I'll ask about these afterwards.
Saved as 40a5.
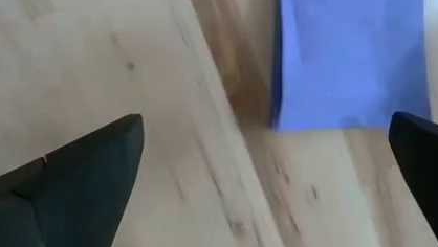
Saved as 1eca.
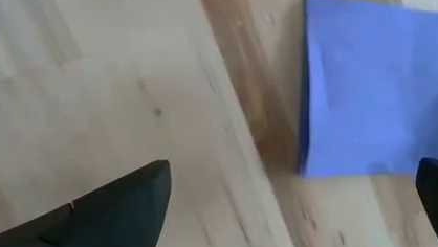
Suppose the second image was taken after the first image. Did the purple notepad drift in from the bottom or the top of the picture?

the top

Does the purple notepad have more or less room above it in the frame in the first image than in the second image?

less

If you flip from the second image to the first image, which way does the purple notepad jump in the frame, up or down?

up

